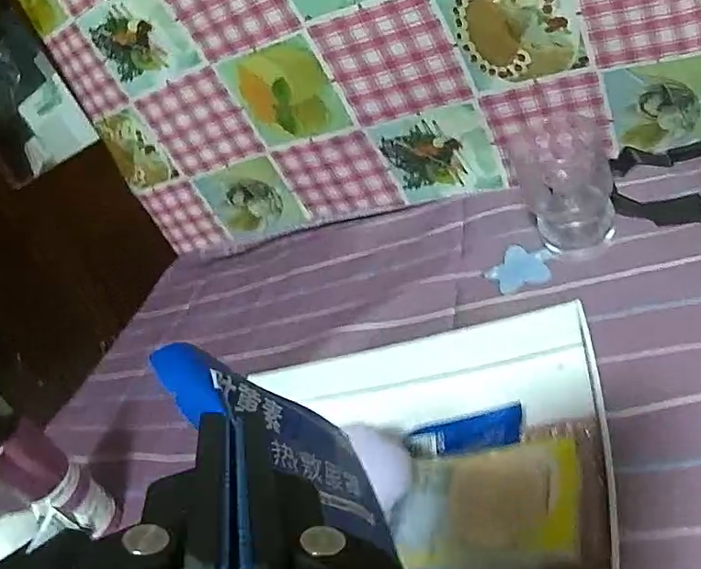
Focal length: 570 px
point column 527, row 457 range from camera: 274 mm.
point column 593, row 103 range from camera: 490 mm.
point column 312, row 563 range from camera: 76 mm.
point column 693, row 194 range from camera: 400 mm.
point column 183, row 62 range from camera: 560 mm.
point column 361, row 41 range from camera: 492 mm.
point column 50, row 383 distance from lens: 1277 mm.
